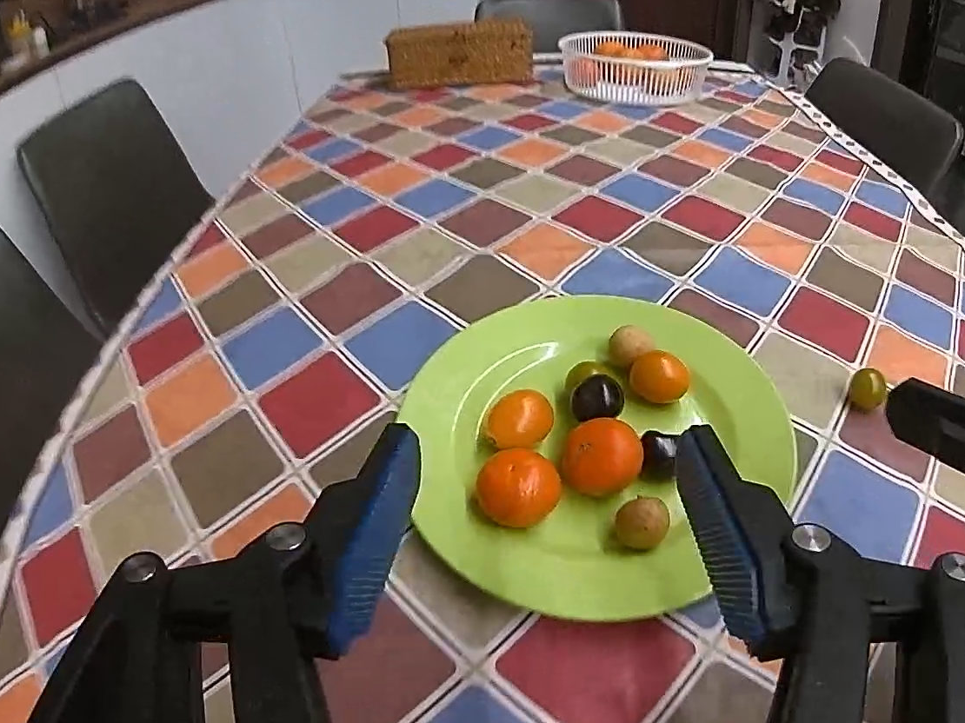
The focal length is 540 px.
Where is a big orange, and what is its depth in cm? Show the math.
Location: (517, 487)
Endpoints: (486, 461), (548, 514)
Apparent size = sqrt((548 - 486)**2 + (514 - 461)**2) = 82 px
Real size ~ 3.8 cm
Depth = focal length * real size / apparent size = 540 * 3.8 / 82 = 25.0 cm
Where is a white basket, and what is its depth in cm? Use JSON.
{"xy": [662, 82], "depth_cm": 79.9}
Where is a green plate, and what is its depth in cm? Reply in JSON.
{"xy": [565, 568], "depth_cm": 22.3}
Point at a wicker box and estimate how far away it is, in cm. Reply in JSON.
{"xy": [493, 50], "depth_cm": 84.3}
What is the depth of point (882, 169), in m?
0.621
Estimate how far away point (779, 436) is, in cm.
27.2
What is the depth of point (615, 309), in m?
0.362
